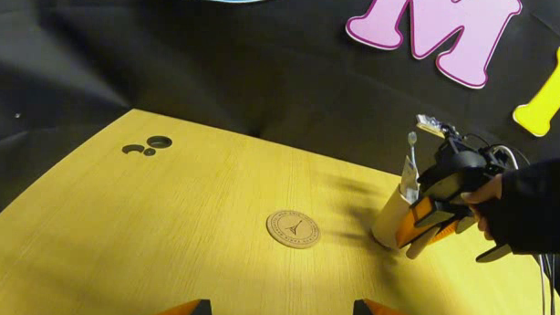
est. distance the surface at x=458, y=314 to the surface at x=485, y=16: 66.6 cm
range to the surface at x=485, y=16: 44.8 cm
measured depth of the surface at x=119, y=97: 62.2 cm
